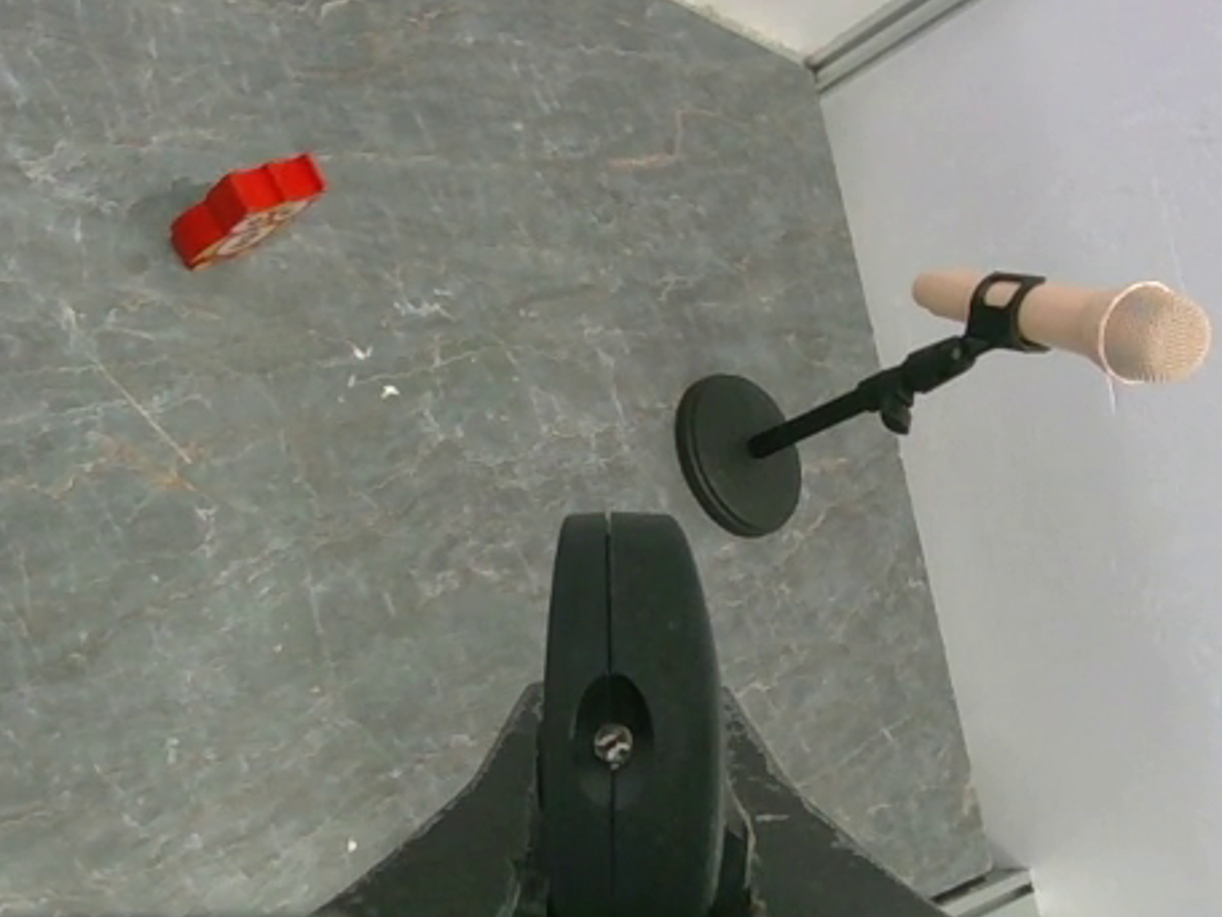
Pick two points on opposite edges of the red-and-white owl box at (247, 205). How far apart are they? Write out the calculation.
Real size: about 7.3 cm
Edge pixels: (183, 256), (310, 157)
Apparent size = sqrt((310 - 183)^2 + (256 - 157)^2) = 161 px
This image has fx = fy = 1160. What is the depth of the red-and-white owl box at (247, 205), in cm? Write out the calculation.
Distance = focal length * real size / apparent size = 1160 * 7.3 / 161 = 52.6 cm
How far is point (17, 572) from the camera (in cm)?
45.7
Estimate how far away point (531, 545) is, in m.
0.653
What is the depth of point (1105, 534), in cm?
89.2
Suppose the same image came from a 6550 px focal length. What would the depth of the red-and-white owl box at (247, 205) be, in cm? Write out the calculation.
Distance = focal length * real size / apparent size = 6550 * 7.3 / 161 = 297.0 cm
